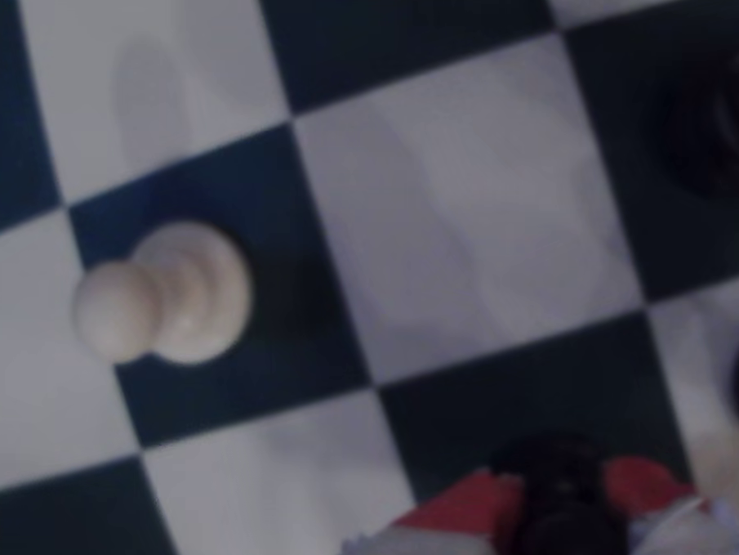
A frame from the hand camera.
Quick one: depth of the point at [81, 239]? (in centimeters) 14.0 centimeters
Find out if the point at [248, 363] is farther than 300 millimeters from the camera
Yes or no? no
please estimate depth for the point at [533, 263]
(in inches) 5.0 inches
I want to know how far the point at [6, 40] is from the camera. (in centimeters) 14.1 centimeters
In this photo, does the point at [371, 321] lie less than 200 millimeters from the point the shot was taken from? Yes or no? yes
